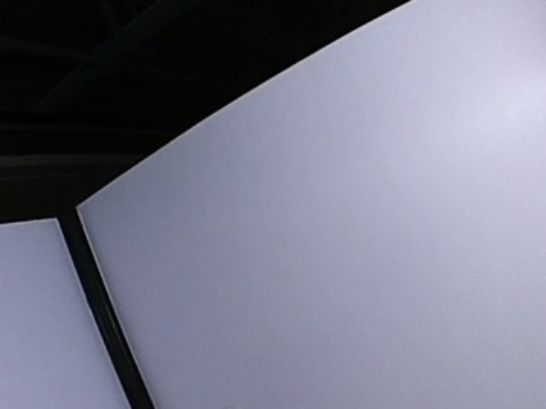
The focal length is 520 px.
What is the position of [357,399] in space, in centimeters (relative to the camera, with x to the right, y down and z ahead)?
(12.7, 27.9, 71.8)

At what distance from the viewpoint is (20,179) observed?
334.1 cm

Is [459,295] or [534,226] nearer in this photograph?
[534,226]

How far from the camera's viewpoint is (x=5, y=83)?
9.902 ft

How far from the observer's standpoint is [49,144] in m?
3.312

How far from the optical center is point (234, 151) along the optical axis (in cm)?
77.8

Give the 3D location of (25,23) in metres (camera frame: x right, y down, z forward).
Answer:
(-1.448, -1.116, 2.768)

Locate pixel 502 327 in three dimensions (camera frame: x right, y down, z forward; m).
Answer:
(0.300, 0.152, 0.622)

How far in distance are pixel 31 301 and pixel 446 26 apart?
0.755 metres

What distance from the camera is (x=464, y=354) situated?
2.119ft

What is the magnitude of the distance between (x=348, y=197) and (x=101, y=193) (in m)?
0.460

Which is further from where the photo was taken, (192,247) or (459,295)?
(192,247)

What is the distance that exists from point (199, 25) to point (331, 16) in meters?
0.806

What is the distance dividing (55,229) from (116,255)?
13.1 cm

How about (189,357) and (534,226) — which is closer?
(534,226)

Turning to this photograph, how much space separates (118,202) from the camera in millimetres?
891

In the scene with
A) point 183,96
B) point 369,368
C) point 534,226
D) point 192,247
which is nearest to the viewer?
point 534,226

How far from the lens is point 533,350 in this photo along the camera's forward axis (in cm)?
60.4

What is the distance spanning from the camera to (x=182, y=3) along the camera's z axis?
2598 millimetres

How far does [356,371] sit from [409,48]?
45.0cm

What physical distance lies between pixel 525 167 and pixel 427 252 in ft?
0.554

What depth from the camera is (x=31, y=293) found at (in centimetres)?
80.4

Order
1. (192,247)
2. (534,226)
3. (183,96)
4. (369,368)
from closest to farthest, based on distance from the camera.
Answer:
(534,226) < (369,368) < (192,247) < (183,96)
